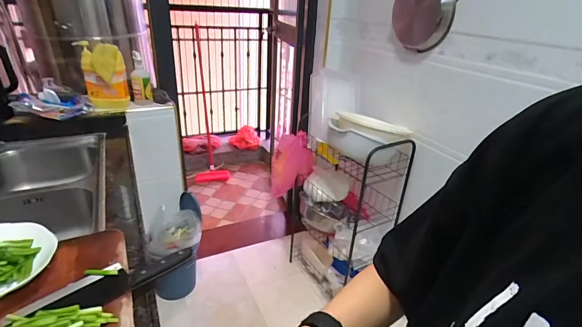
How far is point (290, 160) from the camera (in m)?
1.490
